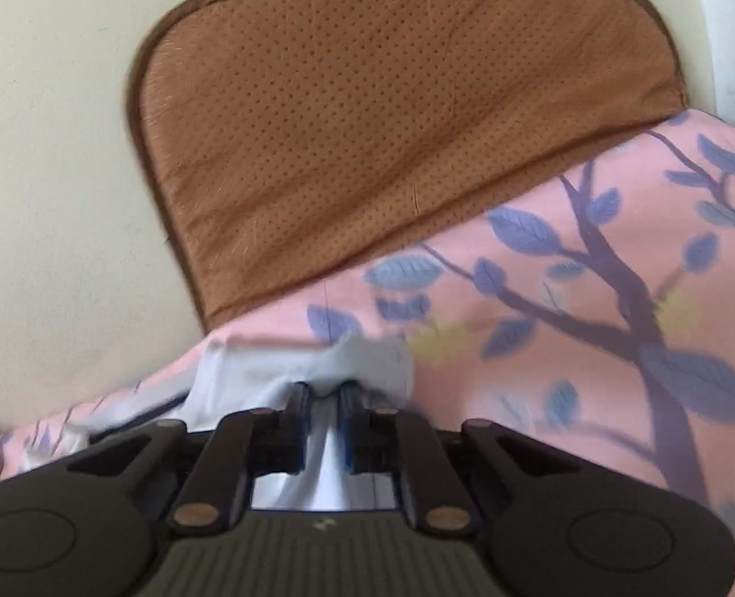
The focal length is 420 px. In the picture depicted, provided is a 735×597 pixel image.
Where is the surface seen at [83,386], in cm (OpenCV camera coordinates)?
(-26.9, 8.6, 33.9)

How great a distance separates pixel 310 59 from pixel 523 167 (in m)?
0.137

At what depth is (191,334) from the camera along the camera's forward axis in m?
0.302

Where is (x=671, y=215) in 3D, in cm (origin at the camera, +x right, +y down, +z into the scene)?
(15.0, -3.9, 16.8)

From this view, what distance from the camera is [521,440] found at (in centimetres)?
8.1

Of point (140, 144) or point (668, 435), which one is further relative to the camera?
point (140, 144)

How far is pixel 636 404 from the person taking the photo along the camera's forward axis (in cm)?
12.5

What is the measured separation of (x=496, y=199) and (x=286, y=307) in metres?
0.138

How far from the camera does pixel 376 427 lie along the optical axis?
100 mm

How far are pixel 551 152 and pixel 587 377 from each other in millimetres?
149

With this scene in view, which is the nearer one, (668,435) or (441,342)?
(668,435)

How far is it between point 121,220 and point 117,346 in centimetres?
12.6

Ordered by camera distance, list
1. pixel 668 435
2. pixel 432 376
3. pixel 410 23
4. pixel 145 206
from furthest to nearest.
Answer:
pixel 145 206 → pixel 410 23 → pixel 432 376 → pixel 668 435

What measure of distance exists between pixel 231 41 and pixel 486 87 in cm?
14.8

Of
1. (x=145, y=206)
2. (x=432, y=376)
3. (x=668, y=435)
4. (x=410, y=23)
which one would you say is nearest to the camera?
(x=668, y=435)

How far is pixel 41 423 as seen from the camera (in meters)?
0.327

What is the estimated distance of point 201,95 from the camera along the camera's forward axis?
208 mm

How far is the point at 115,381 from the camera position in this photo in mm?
311

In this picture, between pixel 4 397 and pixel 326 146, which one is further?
pixel 4 397

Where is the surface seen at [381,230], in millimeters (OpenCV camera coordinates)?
(9, -41, 258)

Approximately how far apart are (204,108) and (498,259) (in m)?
0.179

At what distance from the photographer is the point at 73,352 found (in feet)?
1.051

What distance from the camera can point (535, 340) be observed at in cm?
16.5
